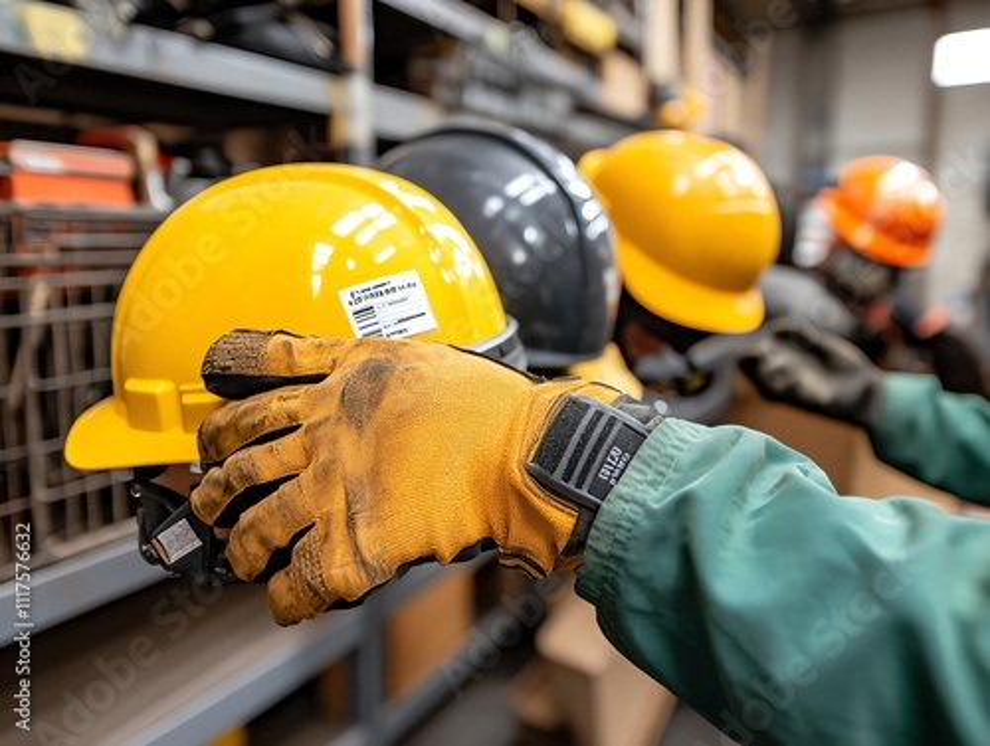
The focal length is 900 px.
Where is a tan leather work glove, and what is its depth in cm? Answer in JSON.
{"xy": [391, 462], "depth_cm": 45.4}
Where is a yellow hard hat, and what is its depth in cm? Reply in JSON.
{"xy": [288, 287], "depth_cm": 50.4}
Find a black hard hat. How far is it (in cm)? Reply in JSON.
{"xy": [525, 232], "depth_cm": 65.5}
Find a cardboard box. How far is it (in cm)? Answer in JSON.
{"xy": [428, 632], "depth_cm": 106.5}
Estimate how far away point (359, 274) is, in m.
0.509
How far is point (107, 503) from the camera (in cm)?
70.0
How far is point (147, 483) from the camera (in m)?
0.542
